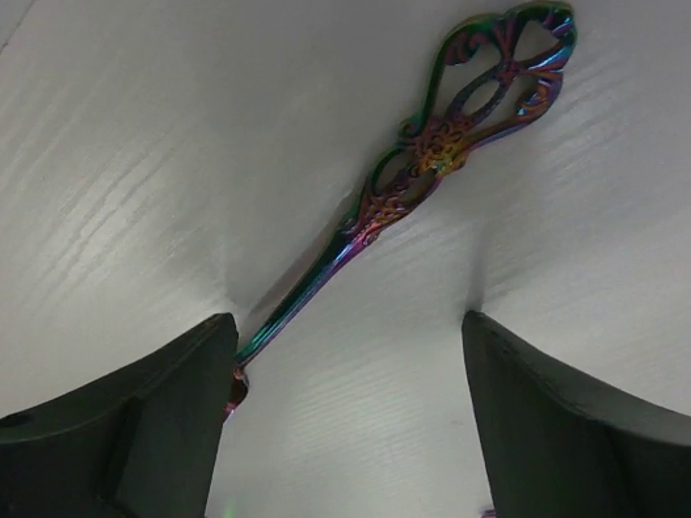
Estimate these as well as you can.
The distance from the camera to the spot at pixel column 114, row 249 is 14.0 centimeters.
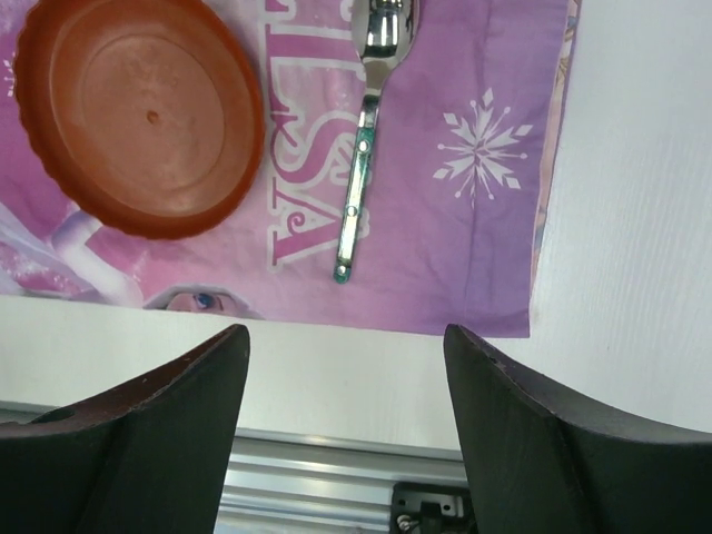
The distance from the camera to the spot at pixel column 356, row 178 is 30.9 centimeters.
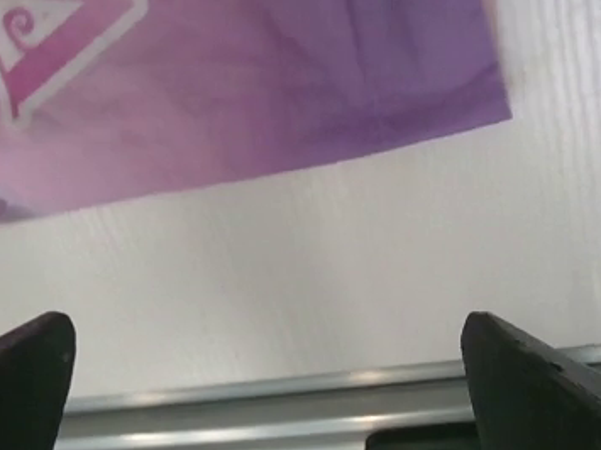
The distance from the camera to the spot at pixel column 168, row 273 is 31.5 centimeters.
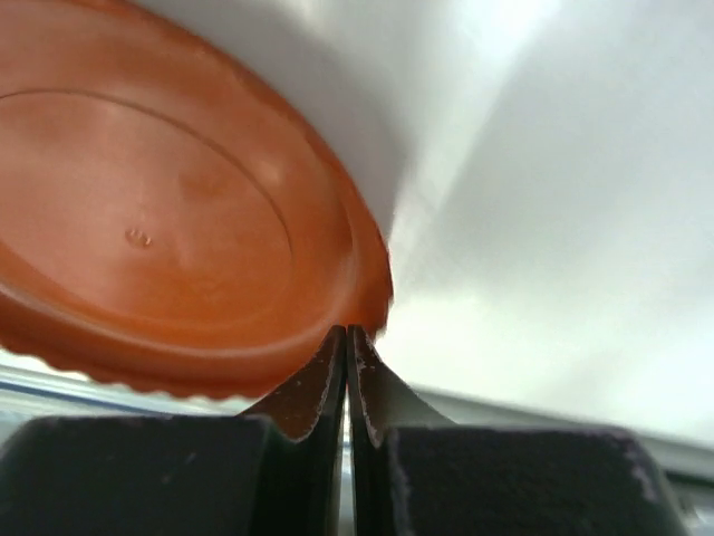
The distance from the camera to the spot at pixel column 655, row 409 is 21.5 centimeters.
